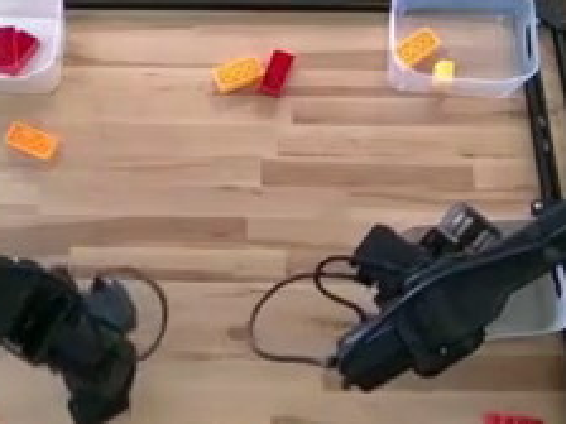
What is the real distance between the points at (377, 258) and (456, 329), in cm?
16.9
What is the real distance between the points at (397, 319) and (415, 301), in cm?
5.1
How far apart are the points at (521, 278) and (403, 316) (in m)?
0.111
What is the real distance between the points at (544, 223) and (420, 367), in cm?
16.4
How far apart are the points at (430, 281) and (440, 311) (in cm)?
2.5
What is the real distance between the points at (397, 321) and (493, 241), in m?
0.171
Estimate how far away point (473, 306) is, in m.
0.642
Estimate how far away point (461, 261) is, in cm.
65.4
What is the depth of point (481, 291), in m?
0.644
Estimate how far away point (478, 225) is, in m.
0.809
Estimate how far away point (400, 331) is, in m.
0.699
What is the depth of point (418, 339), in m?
0.694
